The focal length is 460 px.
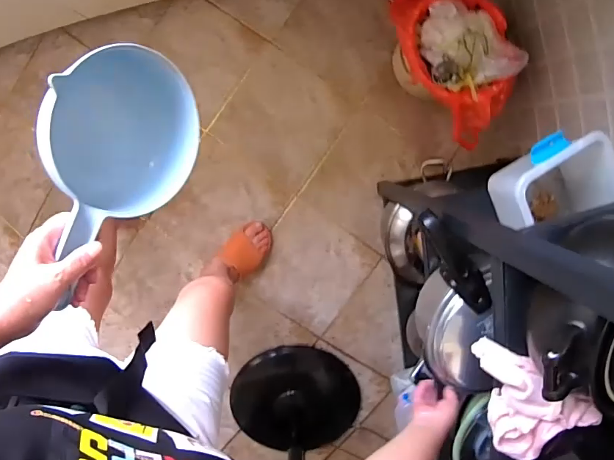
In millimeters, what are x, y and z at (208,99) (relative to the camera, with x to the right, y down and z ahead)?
(-265, -349, 1165)

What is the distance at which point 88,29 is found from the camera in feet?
3.634

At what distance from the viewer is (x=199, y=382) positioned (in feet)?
1.879

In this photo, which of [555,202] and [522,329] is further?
[555,202]

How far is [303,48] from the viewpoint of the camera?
113.8 cm

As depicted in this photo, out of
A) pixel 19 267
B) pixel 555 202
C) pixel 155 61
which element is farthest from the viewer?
pixel 555 202

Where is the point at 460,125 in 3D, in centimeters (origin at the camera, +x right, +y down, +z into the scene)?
(34.1, -22.4, 94.5)

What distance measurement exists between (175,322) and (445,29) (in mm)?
776

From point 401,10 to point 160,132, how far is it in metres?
0.708

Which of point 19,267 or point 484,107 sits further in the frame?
point 484,107

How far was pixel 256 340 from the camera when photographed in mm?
1304

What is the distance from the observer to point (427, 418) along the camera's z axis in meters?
0.608

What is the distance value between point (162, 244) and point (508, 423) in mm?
968

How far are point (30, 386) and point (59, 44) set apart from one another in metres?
1.122

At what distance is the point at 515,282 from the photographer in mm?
503

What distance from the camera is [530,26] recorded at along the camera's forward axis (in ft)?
2.968

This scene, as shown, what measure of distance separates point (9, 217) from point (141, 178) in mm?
1116

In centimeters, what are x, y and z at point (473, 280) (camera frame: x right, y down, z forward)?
(26.7, 8.5, 69.6)

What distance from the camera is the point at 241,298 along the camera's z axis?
1277 millimetres

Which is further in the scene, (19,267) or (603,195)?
(603,195)

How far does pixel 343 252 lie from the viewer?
1.258m

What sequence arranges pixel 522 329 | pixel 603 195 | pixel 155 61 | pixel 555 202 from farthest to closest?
pixel 555 202 → pixel 603 195 → pixel 522 329 → pixel 155 61

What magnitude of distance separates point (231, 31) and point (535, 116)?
0.833 m
